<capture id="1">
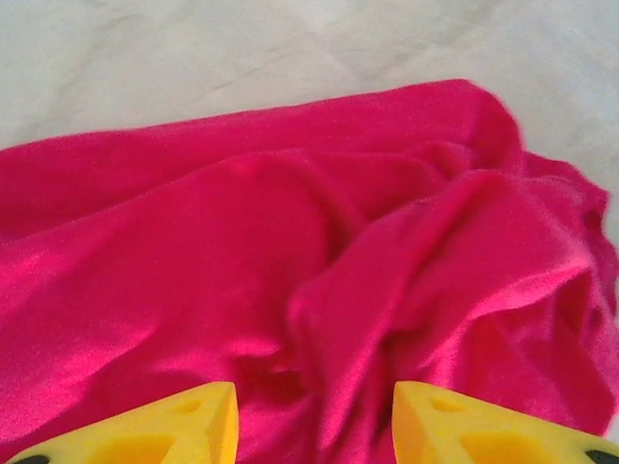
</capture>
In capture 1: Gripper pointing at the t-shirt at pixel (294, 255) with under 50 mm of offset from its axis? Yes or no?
yes

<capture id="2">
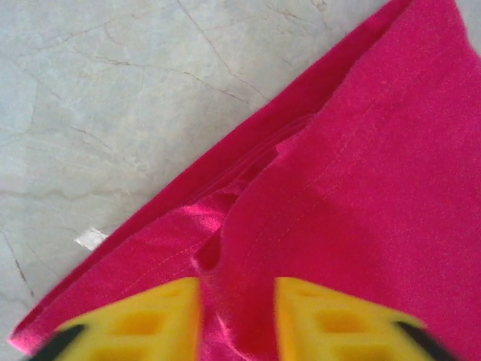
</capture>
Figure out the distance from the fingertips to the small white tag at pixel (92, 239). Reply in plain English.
Straight-line range from the fingertips to the small white tag at pixel (92, 239): 67 mm.

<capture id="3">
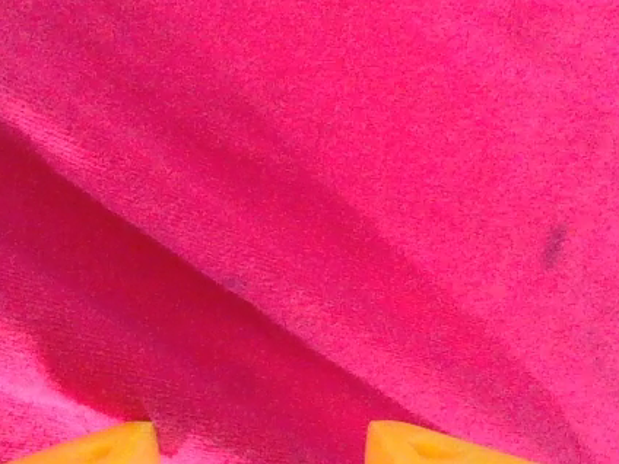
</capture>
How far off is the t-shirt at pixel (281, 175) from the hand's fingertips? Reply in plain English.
The gap between the jaw tips and the t-shirt at pixel (281, 175) is about 49 mm.

